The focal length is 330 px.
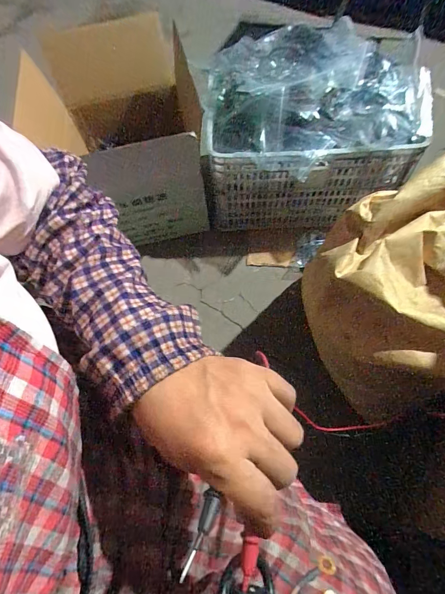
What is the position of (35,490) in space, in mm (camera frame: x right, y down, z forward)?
(-102, 105, 182)

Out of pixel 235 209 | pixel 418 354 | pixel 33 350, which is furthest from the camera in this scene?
pixel 235 209

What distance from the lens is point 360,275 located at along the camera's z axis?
0.578 m

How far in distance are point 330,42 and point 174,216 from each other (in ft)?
2.013

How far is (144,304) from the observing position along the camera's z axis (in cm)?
25.7

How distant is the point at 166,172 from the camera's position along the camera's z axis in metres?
0.928

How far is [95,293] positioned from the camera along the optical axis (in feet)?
0.826

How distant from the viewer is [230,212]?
1.105 meters

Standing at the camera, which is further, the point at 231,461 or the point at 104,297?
the point at 104,297

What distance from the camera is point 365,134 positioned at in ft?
2.763

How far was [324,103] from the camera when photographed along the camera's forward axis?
2.676 ft

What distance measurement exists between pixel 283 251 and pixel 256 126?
14.91 inches

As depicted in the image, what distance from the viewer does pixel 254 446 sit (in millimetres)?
199

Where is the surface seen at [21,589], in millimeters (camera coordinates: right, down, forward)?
(-110, 159, 182)

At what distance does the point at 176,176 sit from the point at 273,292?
45.3 cm

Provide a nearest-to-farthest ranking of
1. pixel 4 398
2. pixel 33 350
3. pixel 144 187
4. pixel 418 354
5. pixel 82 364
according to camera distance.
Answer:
pixel 4 398
pixel 33 350
pixel 82 364
pixel 418 354
pixel 144 187

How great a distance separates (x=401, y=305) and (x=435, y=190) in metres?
0.218

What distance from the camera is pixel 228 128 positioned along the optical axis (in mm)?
971

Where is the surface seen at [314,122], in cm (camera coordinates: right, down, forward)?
(23.4, -44.2, 84.8)

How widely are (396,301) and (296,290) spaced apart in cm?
48.5

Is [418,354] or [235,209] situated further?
[235,209]

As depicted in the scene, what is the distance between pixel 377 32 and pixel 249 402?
158.9 cm

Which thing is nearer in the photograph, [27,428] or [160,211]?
[27,428]
